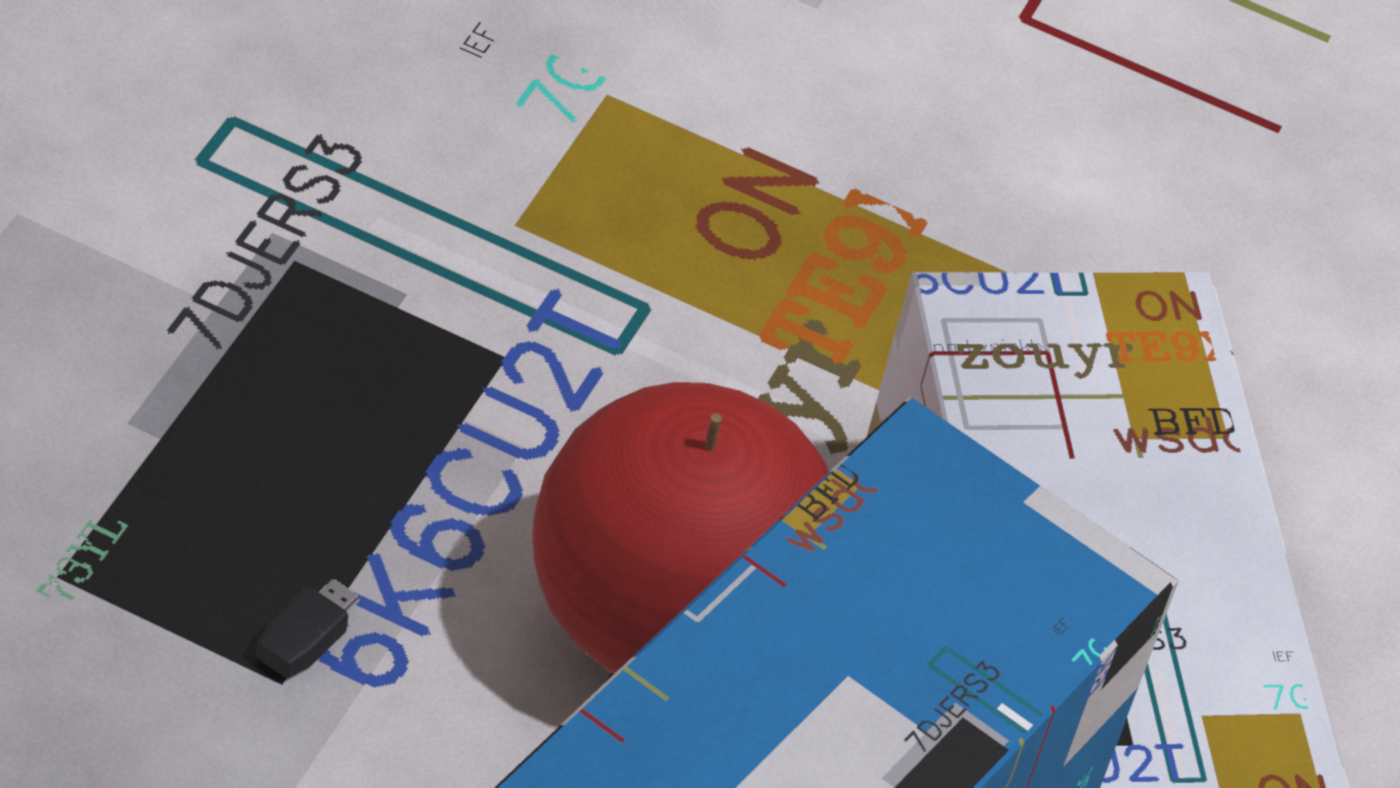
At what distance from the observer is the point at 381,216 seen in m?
1.082

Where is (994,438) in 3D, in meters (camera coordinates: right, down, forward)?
(0.065, 0.010, 0.964)

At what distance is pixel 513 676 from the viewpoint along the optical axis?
3.273ft

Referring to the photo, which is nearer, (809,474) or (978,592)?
(978,592)

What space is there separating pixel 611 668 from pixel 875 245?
169 millimetres

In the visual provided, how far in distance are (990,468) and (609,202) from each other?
328 millimetres

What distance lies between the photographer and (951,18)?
1.157 meters

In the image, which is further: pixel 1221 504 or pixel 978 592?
pixel 1221 504

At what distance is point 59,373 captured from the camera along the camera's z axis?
1.035m

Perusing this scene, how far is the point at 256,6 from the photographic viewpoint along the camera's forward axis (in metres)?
1.122

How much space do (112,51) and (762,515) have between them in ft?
0.806

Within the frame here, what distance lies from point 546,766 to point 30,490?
31.5cm

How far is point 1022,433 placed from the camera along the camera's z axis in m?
0.966

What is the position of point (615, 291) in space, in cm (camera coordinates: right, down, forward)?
(-2.1, -2.5, 107.7)

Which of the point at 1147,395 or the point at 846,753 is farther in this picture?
the point at 1147,395

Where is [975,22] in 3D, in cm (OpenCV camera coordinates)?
(7.3, -9.9, 115.7)

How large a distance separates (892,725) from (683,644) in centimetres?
3.8

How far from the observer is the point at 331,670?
3.252ft

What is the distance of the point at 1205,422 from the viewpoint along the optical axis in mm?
976

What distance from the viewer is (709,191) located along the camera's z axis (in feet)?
3.621

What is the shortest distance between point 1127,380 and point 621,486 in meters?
0.118
